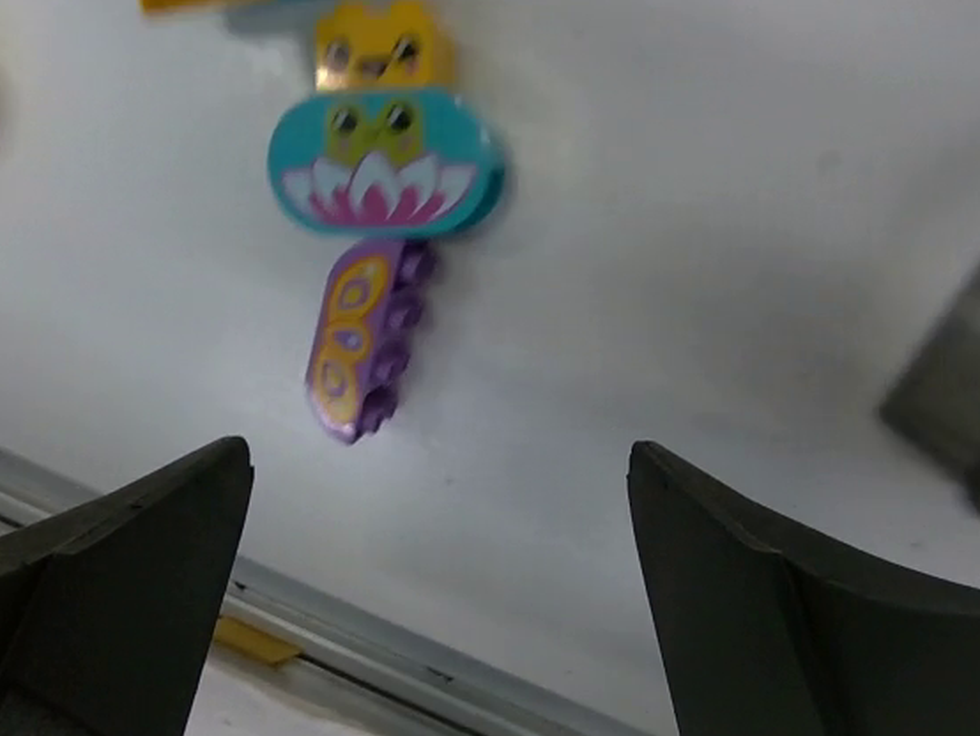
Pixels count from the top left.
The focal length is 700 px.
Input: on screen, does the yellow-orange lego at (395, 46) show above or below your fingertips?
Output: Above.
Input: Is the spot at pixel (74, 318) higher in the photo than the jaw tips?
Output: Yes.
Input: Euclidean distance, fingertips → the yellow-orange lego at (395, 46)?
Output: Roughly 10.8 cm.
